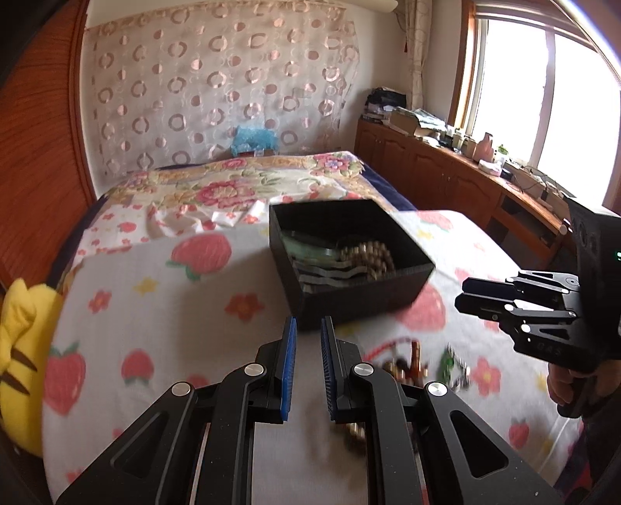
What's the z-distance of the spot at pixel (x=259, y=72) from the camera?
1.410 m.

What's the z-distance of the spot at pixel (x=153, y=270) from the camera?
0.234 m.

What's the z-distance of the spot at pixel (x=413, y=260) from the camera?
0.223 m.

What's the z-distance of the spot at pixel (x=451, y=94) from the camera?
1.316 m.

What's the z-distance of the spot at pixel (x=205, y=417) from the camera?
0.062 m.

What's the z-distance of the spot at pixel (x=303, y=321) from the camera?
0.184 m.

